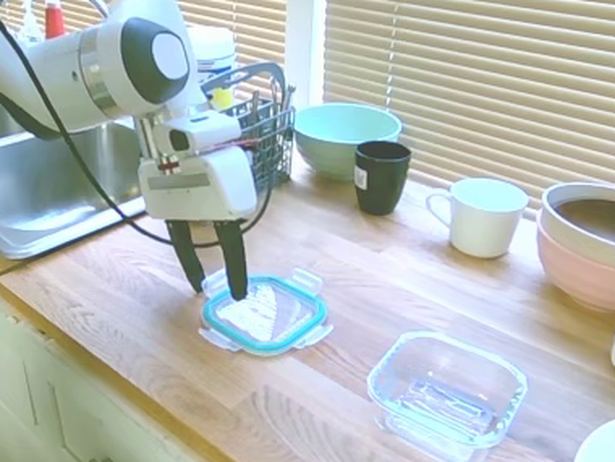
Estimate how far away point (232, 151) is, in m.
0.669
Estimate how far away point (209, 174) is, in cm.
66.4
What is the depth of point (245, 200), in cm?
66.9
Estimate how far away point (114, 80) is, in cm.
59.1
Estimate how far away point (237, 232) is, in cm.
71.3
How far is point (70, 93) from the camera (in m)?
0.608
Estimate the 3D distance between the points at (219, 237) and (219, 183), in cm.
7.9
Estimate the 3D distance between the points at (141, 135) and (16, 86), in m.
0.146
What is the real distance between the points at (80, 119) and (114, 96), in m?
0.052
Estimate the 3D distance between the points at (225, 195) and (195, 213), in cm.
7.8
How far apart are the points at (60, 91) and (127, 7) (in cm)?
11.1
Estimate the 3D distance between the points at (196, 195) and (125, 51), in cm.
18.4
